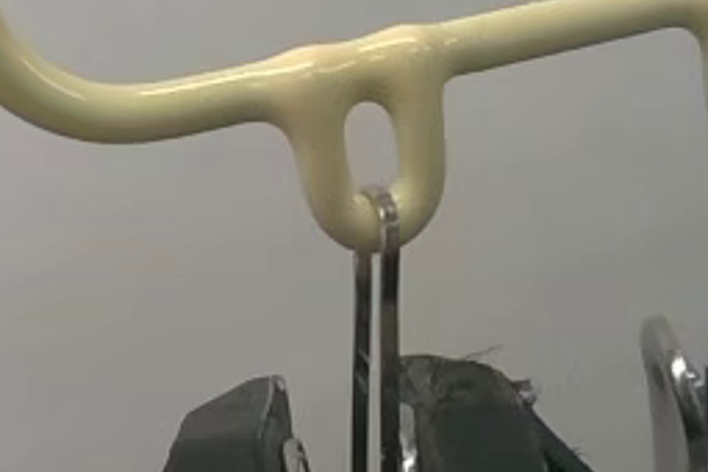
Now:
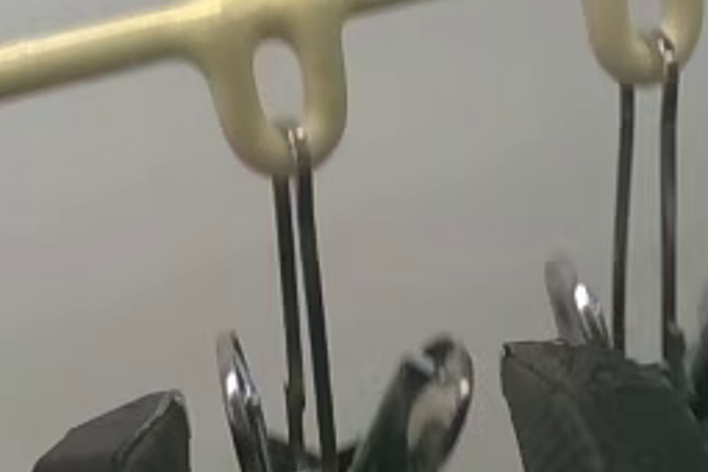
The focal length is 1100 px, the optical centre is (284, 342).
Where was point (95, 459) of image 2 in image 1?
on the gripper
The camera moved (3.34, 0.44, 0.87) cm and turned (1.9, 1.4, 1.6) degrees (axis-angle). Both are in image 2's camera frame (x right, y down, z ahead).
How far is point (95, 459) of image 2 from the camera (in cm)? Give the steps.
Match in image 1: it moves with the camera, so can't triangulate
Depth by eye ≈ 9.1 cm
